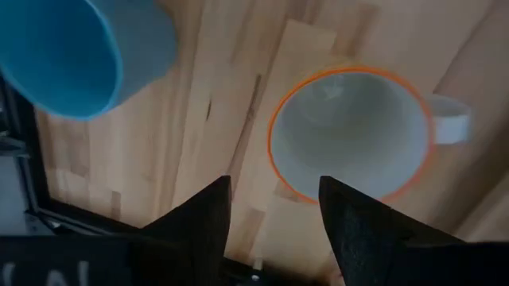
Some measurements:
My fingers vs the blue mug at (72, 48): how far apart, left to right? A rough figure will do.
6 inches to the left, roughly.
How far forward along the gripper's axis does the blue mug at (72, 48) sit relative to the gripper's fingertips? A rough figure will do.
Something like 5 inches.
